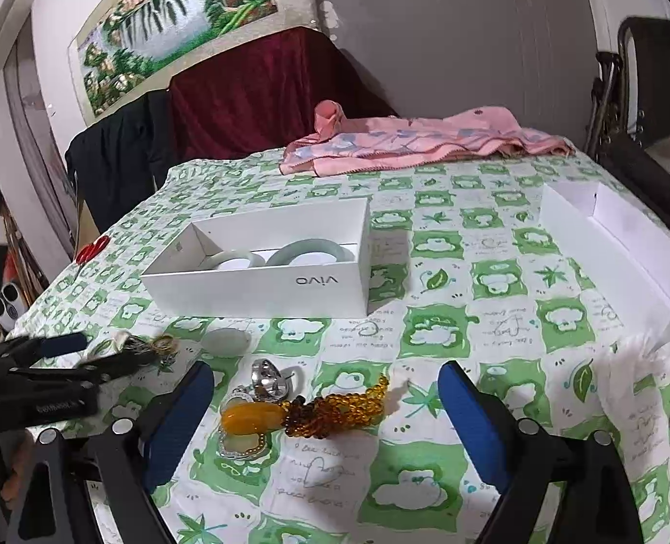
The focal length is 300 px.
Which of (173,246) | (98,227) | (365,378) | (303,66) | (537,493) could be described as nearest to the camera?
(537,493)

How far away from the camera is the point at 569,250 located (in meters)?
0.20

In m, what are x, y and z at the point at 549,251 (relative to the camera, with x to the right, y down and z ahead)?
(0.187, -0.020, 0.210)

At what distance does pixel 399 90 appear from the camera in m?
0.68

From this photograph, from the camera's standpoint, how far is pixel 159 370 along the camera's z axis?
18.4cm

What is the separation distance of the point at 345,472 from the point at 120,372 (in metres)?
0.17

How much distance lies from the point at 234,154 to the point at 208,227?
482 mm

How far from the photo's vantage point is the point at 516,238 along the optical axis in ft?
0.76

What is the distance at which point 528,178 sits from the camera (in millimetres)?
331

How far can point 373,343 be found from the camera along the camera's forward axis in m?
0.18

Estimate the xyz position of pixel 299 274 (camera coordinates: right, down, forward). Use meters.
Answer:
(-0.022, 0.002, 0.183)

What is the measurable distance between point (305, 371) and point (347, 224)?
0.14 meters

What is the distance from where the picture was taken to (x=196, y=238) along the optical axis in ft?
0.95

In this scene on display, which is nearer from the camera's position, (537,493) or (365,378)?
(537,493)

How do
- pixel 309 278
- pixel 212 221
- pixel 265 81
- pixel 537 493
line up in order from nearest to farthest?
pixel 537 493, pixel 309 278, pixel 212 221, pixel 265 81

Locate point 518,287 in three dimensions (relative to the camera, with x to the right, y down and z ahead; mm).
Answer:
(134, 9, 187)

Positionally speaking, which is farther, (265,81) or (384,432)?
(265,81)

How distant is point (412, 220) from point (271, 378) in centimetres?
20.5

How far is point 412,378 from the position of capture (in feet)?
0.50

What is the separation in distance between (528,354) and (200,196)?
54.9 cm

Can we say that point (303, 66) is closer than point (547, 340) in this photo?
No

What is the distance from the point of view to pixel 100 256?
0.41 metres

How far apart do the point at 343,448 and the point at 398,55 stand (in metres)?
0.83
